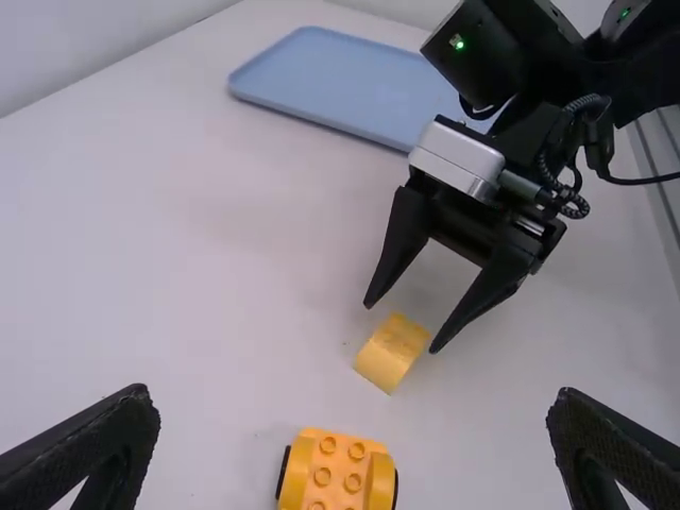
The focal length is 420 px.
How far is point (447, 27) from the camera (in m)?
0.24
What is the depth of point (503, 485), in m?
0.24
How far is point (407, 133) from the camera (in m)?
0.49
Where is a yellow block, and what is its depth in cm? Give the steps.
Pixel: (397, 342)
Edges: (369, 381), (412, 322)
Apparent size = sqrt((412 - 369)**2 + (381 - 322)**2) = 73 px
Real size ~ 4.8 cm
Depth = focal length * real size / apparent size = 420 * 4.8 / 73 = 27.6 cm
